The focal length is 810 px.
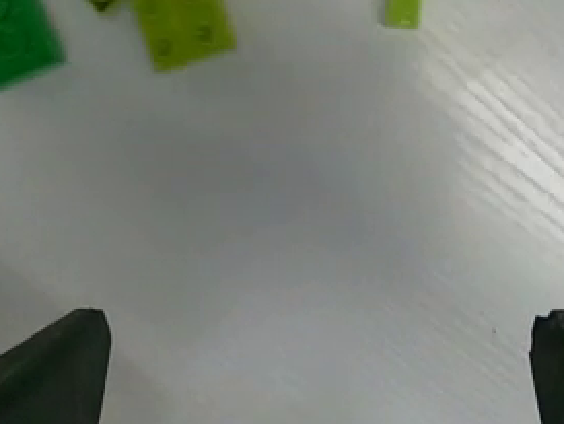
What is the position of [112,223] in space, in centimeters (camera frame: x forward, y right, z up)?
(34.1, -7.0, -0.5)

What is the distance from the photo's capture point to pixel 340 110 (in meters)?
0.32

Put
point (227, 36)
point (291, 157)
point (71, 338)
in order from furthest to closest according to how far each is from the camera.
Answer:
point (291, 157) → point (227, 36) → point (71, 338)

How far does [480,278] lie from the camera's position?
326mm

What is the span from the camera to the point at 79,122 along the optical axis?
336mm

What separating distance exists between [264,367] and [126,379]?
0.06m

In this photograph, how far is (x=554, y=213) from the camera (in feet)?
1.04

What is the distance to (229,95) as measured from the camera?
326mm

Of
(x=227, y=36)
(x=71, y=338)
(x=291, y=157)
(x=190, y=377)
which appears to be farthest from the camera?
(x=190, y=377)

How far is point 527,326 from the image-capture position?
1.073 feet

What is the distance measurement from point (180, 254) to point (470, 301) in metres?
0.12

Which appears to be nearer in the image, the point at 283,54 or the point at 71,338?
the point at 71,338

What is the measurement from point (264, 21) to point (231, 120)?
0.04 meters

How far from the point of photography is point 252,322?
0.34m

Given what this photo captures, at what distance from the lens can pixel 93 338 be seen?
140 mm

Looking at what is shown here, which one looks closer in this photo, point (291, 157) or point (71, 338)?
point (71, 338)

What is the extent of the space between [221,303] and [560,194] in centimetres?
14.6

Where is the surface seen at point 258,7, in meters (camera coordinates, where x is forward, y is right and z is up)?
(0.319, -0.009, 0.081)

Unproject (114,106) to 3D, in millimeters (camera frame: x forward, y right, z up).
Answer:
(333, -68, 43)

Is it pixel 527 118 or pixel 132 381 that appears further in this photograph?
pixel 132 381

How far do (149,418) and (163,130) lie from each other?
4.90 inches

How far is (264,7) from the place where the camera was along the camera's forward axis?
0.32 m
